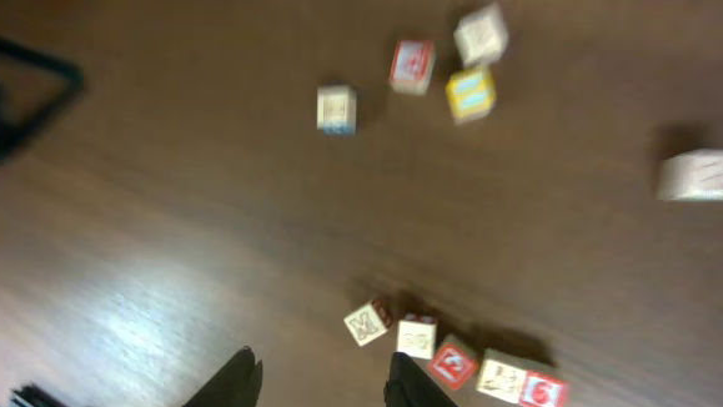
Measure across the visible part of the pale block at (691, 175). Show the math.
True span ≈ 3.3 cm
Edges: (691, 152), (691, 200)
Span in pixels = 200 − 152 = 48 px
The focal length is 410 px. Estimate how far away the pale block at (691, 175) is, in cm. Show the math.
Distance = focal length × true span ÷ span in pixels = 410 × 3.3 ÷ 48 = 28.2 cm
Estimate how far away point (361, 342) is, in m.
0.37
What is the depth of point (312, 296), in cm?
41.9
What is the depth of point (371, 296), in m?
0.40
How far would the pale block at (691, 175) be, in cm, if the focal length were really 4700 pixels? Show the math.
Distance = focal length × true span ÷ span in pixels = 4700 × 3.3 ÷ 48 = 323.1 cm
